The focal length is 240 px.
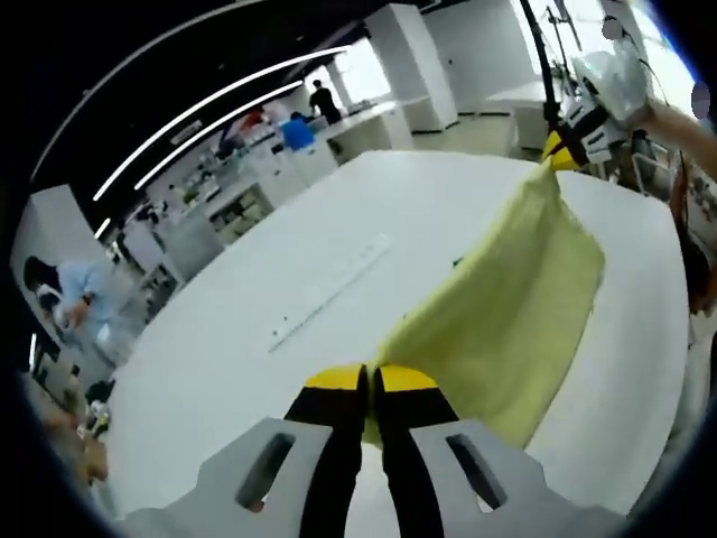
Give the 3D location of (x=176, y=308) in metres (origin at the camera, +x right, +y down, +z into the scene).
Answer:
(-0.669, 0.156, 0.619)

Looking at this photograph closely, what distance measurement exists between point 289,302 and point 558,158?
1.579 ft

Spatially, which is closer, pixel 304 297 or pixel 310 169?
pixel 304 297

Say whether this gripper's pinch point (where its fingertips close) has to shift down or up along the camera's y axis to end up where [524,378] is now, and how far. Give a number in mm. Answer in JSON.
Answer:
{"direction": "down", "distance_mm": 53}

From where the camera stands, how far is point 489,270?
146 mm

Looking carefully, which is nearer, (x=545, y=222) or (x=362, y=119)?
(x=545, y=222)

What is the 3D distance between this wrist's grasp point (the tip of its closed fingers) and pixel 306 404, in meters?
0.054

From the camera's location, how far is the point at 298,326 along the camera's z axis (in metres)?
0.371

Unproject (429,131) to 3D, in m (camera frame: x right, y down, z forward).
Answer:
(1.075, -2.319, 3.631)

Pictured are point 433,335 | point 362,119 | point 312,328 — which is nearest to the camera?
point 433,335

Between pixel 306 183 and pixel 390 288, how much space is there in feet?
6.814

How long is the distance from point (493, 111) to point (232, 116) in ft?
20.009

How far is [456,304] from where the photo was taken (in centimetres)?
13.5

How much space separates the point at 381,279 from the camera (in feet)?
1.261

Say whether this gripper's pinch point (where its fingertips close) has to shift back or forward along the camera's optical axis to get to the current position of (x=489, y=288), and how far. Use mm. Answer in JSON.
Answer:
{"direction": "forward", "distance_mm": 23}

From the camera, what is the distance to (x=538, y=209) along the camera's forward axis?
0.194 m

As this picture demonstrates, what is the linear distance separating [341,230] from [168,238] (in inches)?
61.40

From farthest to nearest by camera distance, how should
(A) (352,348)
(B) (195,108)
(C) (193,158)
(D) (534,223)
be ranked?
(C) (193,158) > (B) (195,108) > (A) (352,348) > (D) (534,223)

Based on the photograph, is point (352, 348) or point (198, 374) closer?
point (352, 348)

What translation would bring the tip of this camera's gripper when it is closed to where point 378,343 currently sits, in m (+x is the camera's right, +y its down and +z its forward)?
(0.015, 0.053, 0.174)

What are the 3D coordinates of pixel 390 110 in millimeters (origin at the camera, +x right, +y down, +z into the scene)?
(268, -1865, 2460)

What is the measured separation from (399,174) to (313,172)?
173.2 cm

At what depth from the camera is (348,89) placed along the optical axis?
15.163ft

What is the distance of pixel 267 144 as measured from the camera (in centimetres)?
184.6

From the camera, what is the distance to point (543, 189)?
20.3cm

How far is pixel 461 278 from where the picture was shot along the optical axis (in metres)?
0.136

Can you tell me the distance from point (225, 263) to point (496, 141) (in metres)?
3.264
